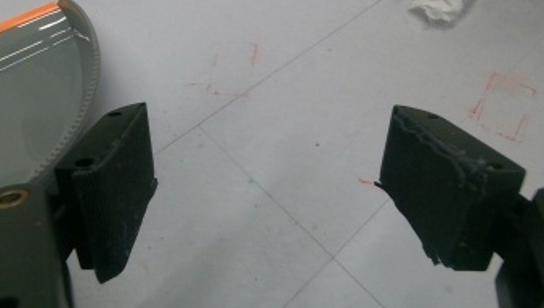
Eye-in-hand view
The camera is separated from the point at (199, 263) by 5.6 in.
The point at (58, 56) is at a depth of 7.8 in.
The image puts the point at (63, 0) at a depth of 8.2 in.
The real-world distance between the point at (58, 56) and the point at (435, 137) is approximately 8.1 in.
The point at (435, 137) is at a depth of 3.5 in.
